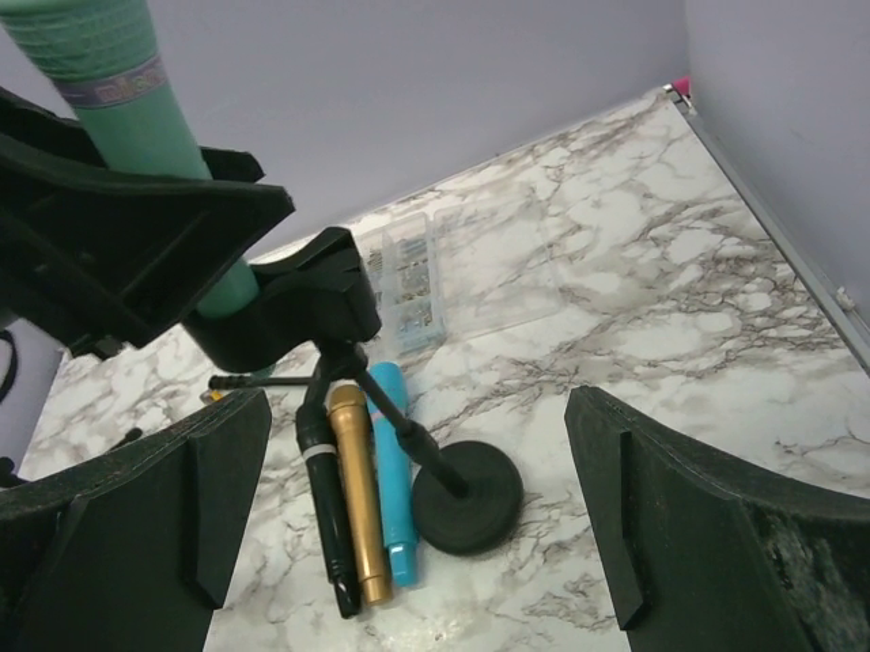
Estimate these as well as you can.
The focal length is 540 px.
The straight-line distance between the gripper tips and the teal mic located at (91, 46) is 153 mm.
